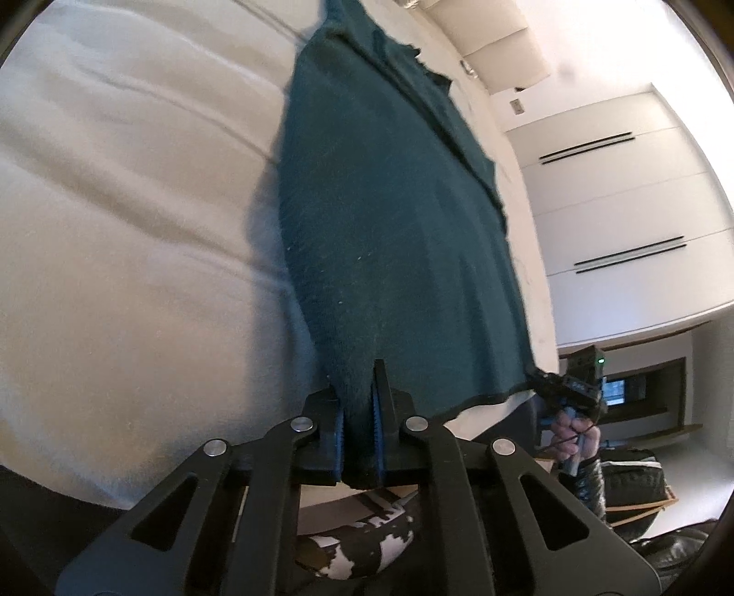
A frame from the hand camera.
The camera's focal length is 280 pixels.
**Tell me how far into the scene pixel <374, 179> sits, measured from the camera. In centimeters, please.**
19.3 centimeters

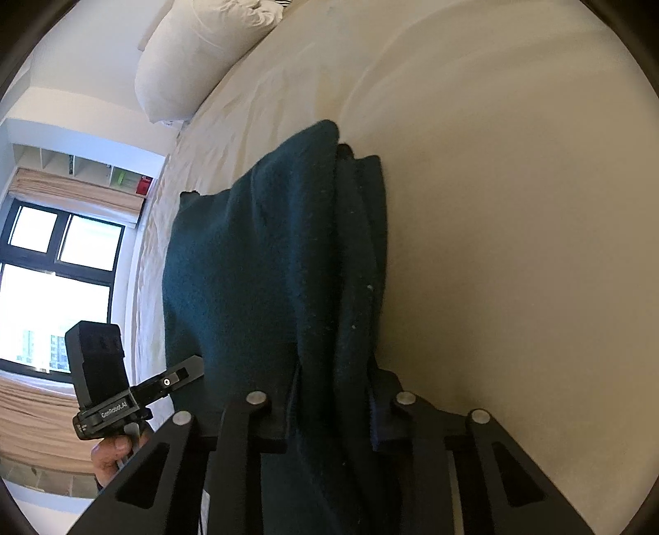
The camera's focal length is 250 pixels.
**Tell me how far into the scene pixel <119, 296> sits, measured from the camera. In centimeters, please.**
174.2 centimeters

